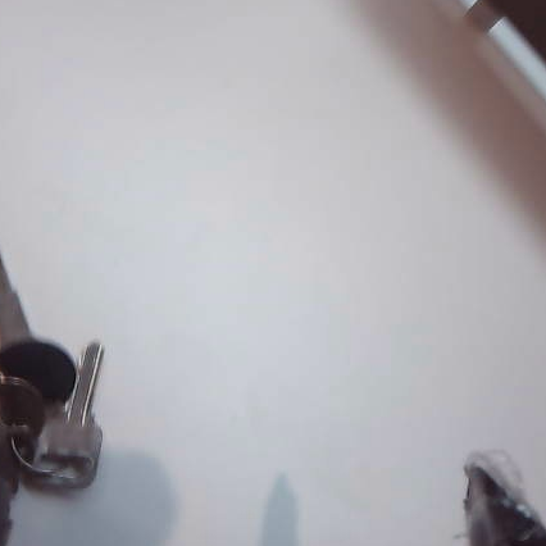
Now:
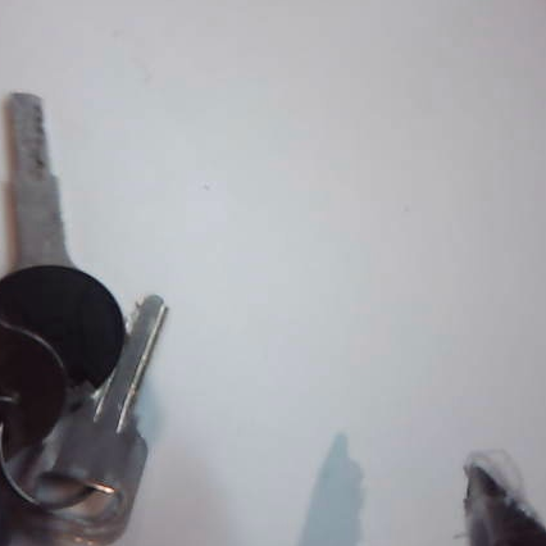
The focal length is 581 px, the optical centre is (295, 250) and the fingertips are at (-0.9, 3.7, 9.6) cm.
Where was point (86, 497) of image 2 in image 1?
[69, 464]
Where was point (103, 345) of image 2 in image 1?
[63, 378]
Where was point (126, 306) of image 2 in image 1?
[75, 352]
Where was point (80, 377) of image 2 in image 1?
[52, 397]
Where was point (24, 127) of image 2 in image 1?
out of view
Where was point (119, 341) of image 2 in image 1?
[72, 372]
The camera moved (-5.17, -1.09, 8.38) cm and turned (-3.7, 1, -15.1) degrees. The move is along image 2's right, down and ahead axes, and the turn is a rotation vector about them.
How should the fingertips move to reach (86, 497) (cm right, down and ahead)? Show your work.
In image 1: (69, 464)
Lens distortion: small
Corrected for the turn = (69, 464) rotated by (3.7, -1, 15.1) degrees = (19, 358)
Disparity in y = 358 - 497 = -139 px
Pixels from centre = 358 - 250 = 108 px
Depth = (focal length * move down - pixels from centre * move ahead) / disparity = (581 * (-1.09) - 108 * 8.38) / (-139) = (-633.29 - 905.04) / (-139) = -1538.33 / (-139) = 11.1 cm
Right of the camera = (x - centre x) * depth / focal length = (86 - 295) * 11.1 / 581 = -4.0 cm
Down from the camera = (y - centre y) * depth / focal length = (497 - 250) * 11.1 / 581 = 4.7 cm
Offset = (right, down, depth) - fingertips = (-4.0, 4.7, 11.1) - (-0.9, 3.7, 9.6) = (-3.1, 1.0, 1.5) cm
If I closed now, would that point be between the fingertips? maybe
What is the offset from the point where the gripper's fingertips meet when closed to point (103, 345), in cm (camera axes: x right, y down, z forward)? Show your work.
In image 1: (63, 378)
Lens distortion: small
Corrected for the turn = (63, 378) rotated by (3.7, -1, 15.1) degrees = (33, 275)
Disparity in x = 33 - 103 = -70 px
Pixels from centre = 33 - 295 = -262 px
Depth = (focal length * move right - pixels from centre * move ahead) / disparity = (581 * (-5.17) - (-262) * 8.38) / (-70) = (-3003.77 - (-2195.56)) / (-70) = -808.21 / (-70) = 11.5 cm
Right of the camera = (x - centre x) * depth / focal length = (103 - 295) * 11.5 / 581 = -3.8 cm
Down from the camera = (y - centre y) * depth / focal length = (345 - 250) * 11.5 / 581 = 1.9 cm
Offset = (right, down, depth) - fingertips = (-3.8, 1.9, 11.5) - (-0.9, 3.7, 9.6) = (-2.9, -1.8, 1.9) cm
If I closed now, would that point be between the fingertips? no
